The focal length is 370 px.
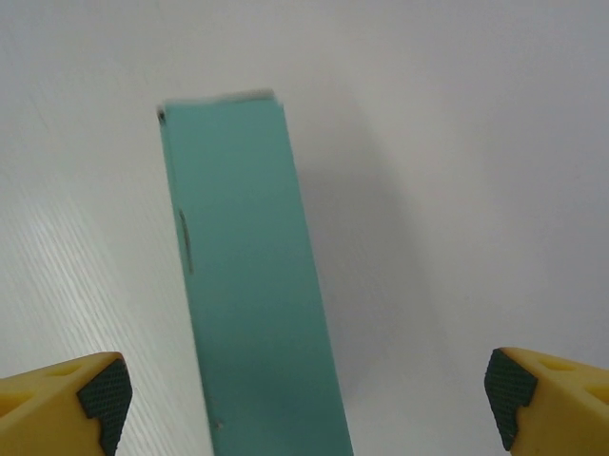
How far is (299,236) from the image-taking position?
0.119 metres

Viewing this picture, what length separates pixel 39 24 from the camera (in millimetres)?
228

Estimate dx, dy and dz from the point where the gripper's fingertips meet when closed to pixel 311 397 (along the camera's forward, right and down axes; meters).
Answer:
(0.018, 0.001, 0.016)

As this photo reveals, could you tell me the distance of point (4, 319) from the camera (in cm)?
20.1

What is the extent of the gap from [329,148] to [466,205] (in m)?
0.095

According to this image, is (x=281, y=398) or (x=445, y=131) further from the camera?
(x=445, y=131)

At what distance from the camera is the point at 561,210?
0.792 ft

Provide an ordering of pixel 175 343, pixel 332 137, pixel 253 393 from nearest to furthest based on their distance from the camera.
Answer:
pixel 253 393
pixel 175 343
pixel 332 137

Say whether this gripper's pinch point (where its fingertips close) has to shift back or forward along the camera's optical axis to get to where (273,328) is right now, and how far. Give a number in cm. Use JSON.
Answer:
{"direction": "forward", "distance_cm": 2.0}

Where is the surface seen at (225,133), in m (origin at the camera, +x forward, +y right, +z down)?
(0.121, -0.026, -0.031)

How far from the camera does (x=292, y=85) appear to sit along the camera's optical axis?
239 millimetres

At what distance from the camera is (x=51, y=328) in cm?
20.2

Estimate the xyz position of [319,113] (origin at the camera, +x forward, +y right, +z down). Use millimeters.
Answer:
(237, 8, -73)

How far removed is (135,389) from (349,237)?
0.148 metres

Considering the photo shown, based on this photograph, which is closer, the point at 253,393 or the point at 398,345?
the point at 253,393

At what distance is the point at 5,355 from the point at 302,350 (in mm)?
185

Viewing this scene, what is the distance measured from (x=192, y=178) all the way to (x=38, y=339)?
15.8 cm

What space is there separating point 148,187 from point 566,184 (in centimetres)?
26.7

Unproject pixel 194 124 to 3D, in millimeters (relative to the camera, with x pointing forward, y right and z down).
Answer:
(120, -36, -33)

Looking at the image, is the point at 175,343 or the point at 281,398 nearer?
the point at 281,398

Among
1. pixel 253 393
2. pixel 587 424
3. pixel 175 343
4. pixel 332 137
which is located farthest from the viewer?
pixel 332 137

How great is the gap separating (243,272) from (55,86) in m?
0.197

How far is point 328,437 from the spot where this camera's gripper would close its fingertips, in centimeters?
3.2

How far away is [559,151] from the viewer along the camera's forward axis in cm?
24.7

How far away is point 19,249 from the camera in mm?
207

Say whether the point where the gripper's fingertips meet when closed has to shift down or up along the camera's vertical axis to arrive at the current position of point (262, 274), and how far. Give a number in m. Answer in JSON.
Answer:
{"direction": "up", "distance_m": 0.021}

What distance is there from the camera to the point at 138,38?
23.2 cm
